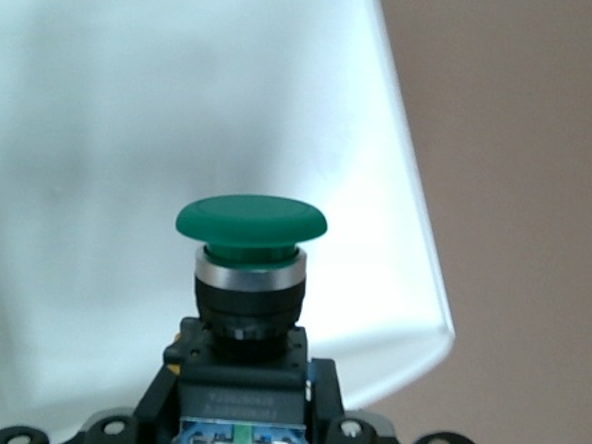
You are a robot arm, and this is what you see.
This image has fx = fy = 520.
Measured point to point, the point at <498, 167> and the button at <251, 280> are 25.2 cm apart.
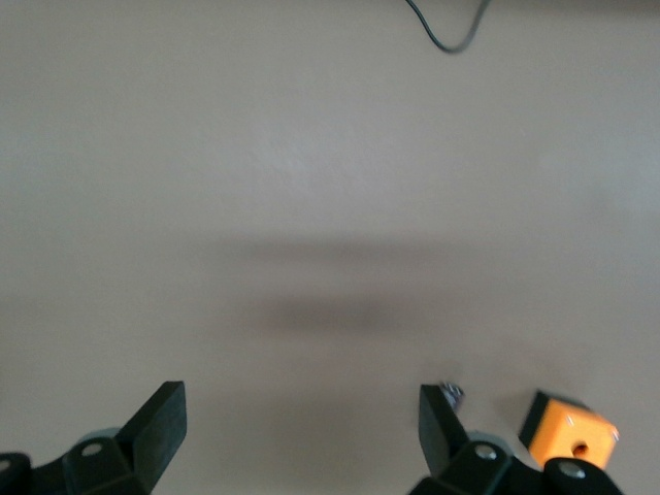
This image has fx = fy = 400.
Measured point to point, the orange cube at <569, 434> and the point at <401, 215> are 33.4 cm apart.
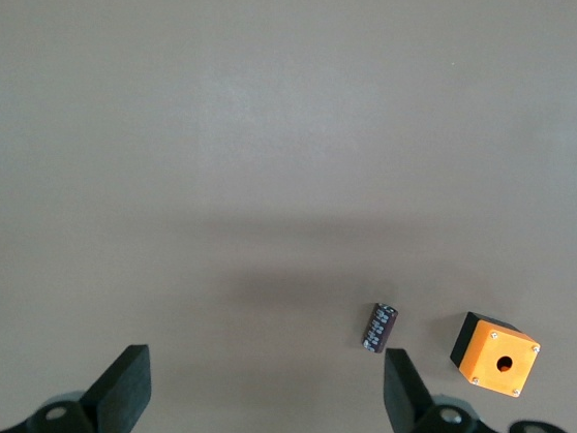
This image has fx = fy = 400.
Measured point to point, the point at <472, 360> and the orange cube at <495, 353> are 3.1 cm apart.
